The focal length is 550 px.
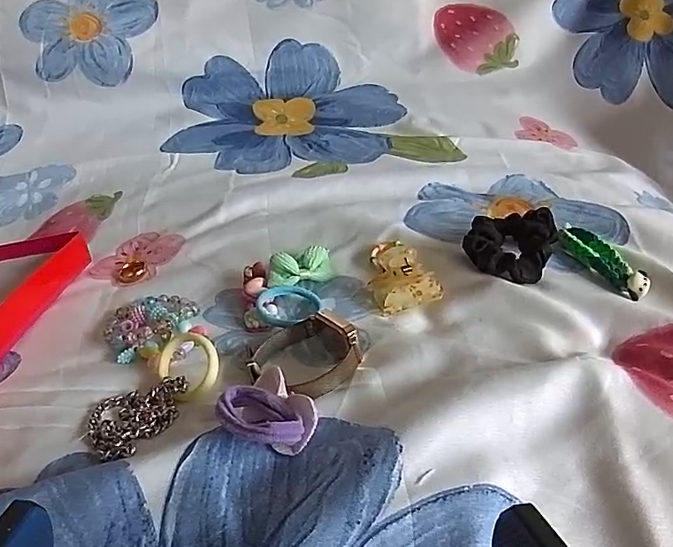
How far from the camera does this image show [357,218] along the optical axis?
414 millimetres

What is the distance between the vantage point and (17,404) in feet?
0.86

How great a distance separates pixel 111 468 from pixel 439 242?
269mm

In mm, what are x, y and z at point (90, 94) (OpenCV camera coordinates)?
(-312, -245, 639)

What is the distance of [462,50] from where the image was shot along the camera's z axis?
675mm

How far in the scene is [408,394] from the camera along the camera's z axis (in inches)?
10.20

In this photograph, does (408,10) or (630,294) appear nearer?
(630,294)

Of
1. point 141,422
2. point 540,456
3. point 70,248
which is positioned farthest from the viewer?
point 70,248

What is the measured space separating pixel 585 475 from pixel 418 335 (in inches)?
5.01

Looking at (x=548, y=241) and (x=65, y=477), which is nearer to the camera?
(x=65, y=477)

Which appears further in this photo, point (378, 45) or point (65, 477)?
point (378, 45)

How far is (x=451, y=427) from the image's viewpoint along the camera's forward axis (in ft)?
0.72

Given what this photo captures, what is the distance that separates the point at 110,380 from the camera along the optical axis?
285 millimetres

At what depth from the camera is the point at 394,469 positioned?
198 mm

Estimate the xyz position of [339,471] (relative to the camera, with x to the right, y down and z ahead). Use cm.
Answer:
(0.2, 7.6, 20.1)

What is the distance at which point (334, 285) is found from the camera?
358 mm

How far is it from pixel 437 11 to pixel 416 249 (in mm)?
454

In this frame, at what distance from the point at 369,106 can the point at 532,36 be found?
10.31 inches

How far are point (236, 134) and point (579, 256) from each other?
422mm

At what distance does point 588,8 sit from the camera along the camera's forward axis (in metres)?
0.65

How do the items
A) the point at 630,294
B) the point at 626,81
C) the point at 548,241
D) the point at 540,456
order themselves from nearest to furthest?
the point at 540,456, the point at 630,294, the point at 548,241, the point at 626,81

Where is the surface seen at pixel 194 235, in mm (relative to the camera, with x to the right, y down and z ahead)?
(-114, -32, 433)

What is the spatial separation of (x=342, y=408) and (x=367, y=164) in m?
0.34
